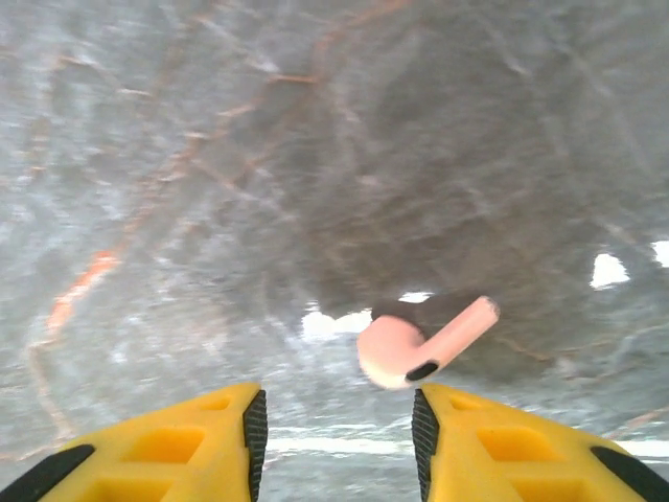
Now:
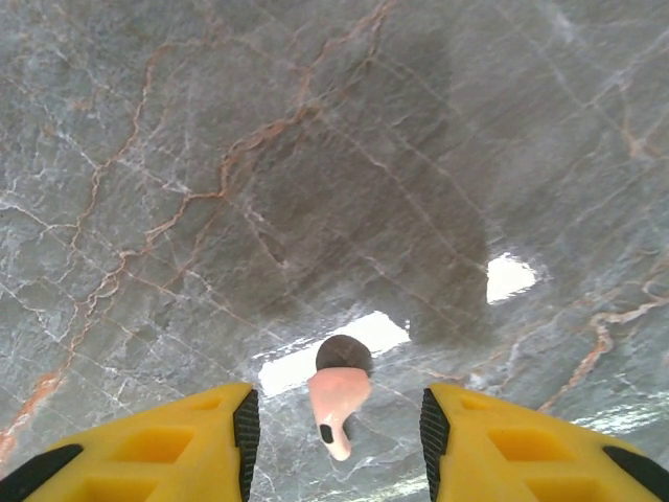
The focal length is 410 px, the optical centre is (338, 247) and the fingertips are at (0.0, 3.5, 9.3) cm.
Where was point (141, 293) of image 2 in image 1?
[204, 183]
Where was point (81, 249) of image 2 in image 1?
[149, 122]
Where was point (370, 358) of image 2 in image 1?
[441, 311]
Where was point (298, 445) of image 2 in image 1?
[338, 384]
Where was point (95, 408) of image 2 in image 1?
[144, 296]
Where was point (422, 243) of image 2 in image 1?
[546, 184]
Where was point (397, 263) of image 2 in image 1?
[506, 203]
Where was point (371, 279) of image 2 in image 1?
[468, 218]
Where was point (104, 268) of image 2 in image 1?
[169, 148]
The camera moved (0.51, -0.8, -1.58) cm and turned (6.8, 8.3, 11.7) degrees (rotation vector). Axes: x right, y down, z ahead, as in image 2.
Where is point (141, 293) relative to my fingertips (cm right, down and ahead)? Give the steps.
In image 1: (204, 183)
Lens distortion: small
Without the rotation = (204, 183) rotated by (-6.8, -8.3, -11.7) degrees = (130, 266)
Disparity in y = 266 − 293 = -27 px
Pixels from centre = 266 − 247 = 19 px
Depth = (focal length × move down − pixels from centre × move ahead) / disparity = (410 × (-0.8) − 19 × (-1.58)) / (-27) = (-328 − (-30.02)) / (-27) = -297.98 / (-27) = 11.0 cm
Right of the camera = (x − centre x) × depth / focal length = (141 − 338) × 11.0 / 410 = -5.3 cm
Down from the camera = (y − centre y) × depth / focal length = (293 − 247) × 11.0 / 410 = 1.2 cm
Offset = (right, down, depth) − fingertips = (-5.3, 1.2, 11.0) − (0.0, 3.5, 9.3) = (-5.3, -2.3, 1.7) cm
Would closing now pinch that exact spot? no
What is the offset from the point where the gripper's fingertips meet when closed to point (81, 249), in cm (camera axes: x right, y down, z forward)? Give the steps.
In image 1: (149, 122)
Lens distortion: small
Without the rotation = (149, 122) rotated by (-6.8, -8.3, -11.7) degrees = (59, 214)
Disparity in y = 214 − 249 = -35 px
Pixels from centre = 214 − 247 = -33 px
Depth = (focal length × move down − pixels from centre × move ahead) / disparity = (410 × (-0.8) − (-33) × (-1.58)) / (-35) = (-328 − 52.14) / (-35) = -380.14 / (-35) = 10.9 cm
Right of the camera = (x − centre x) × depth / focal length = (81 − 338) × 10.9 / 410 = -6.8 cm
Down from the camera = (y − centre y) × depth / focal length = (249 − 247) × 10.9 / 410 = 0.1 cm
Offset = (right, down, depth) − fingertips = (-6.8, 0.1, 10.9) − (0.0, 3.5, 9.3) = (-6.8, -3.4, 1.6) cm
Would closing now pinch that exact spot? no
